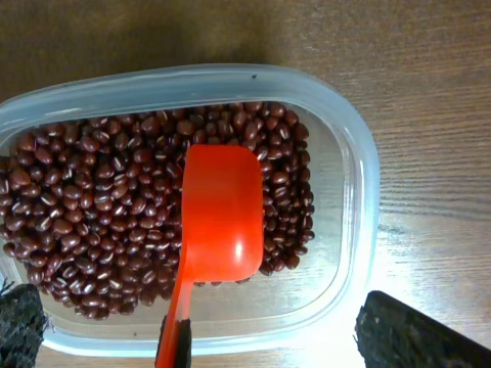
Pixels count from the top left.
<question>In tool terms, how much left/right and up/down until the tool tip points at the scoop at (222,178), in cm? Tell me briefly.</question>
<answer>Slide 0.6 centimeters to the right and 2.1 centimeters up.</answer>
